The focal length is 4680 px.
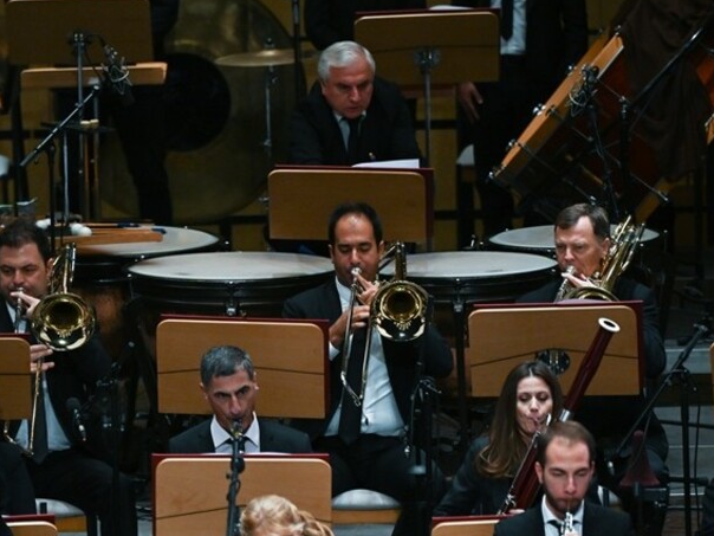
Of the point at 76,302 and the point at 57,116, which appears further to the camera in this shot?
the point at 57,116

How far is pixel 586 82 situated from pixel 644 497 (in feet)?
11.2

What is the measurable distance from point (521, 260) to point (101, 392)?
8.82 feet

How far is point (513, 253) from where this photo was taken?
53.5 ft

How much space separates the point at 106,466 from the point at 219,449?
37.0 inches

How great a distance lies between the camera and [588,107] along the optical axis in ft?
55.7

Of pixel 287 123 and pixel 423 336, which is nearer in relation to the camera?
pixel 423 336

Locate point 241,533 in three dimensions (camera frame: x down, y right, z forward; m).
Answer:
(0.69, -0.30, 12.13)

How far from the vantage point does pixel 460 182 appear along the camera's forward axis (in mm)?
19412

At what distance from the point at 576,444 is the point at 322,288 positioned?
2.64 meters

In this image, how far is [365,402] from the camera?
14.8 meters

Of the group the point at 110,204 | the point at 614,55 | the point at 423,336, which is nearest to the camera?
the point at 423,336

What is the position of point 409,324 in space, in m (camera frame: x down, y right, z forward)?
(0.17, 0.16, 14.30)

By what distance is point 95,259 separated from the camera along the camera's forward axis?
16060mm

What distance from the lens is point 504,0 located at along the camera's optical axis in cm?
1851

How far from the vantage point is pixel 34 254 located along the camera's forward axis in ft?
48.3

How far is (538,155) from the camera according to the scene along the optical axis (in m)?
17.3

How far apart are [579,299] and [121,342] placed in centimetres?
237

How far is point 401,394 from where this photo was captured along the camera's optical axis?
1486cm

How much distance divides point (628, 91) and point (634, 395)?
3139 mm

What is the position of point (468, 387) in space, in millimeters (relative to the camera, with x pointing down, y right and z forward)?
(401, 375, 15717)

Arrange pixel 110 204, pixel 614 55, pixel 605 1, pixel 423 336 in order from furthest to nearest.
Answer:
pixel 605 1 → pixel 110 204 → pixel 614 55 → pixel 423 336

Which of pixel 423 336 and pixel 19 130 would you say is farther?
pixel 19 130
